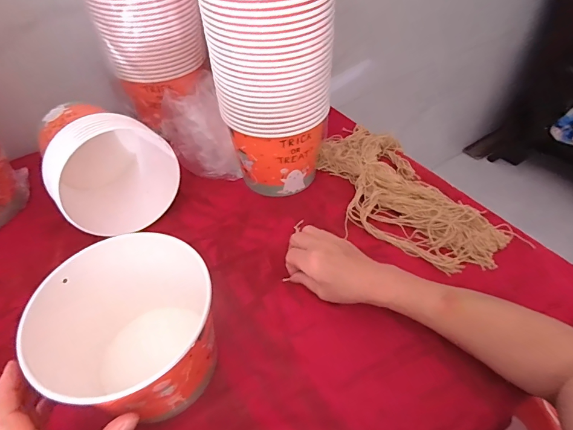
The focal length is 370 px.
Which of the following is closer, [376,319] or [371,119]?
[376,319]

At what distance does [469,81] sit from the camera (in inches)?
69.32

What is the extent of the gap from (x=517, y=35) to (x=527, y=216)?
2.815 ft

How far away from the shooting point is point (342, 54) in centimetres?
187.7

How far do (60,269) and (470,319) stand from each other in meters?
0.417

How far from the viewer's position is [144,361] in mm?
432

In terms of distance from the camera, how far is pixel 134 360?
42.3 centimetres

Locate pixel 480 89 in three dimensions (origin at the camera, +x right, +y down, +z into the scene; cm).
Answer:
(93.8, -60.8, 176.3)

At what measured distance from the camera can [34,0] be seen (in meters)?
0.602

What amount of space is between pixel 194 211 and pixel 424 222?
0.347 metres

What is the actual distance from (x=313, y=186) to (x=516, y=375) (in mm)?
377

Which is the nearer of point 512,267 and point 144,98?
point 512,267

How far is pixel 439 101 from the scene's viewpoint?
1858 mm

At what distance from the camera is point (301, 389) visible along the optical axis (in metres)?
0.386

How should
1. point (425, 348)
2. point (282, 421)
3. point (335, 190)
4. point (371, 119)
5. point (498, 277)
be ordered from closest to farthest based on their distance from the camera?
point (282, 421)
point (425, 348)
point (498, 277)
point (335, 190)
point (371, 119)

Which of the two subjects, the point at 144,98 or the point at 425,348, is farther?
the point at 144,98

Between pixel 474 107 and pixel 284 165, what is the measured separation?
165.7 cm

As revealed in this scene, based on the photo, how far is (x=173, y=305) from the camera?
0.468m

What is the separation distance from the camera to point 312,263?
43.8 centimetres

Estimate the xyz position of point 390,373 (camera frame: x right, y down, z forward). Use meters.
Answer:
(0.114, 0.174, 0.400)

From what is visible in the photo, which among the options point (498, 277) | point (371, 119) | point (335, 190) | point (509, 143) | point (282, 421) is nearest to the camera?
point (282, 421)

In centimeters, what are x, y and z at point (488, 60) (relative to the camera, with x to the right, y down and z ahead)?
(93.5, -71.7, 168.8)

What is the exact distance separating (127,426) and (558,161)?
6.468 feet
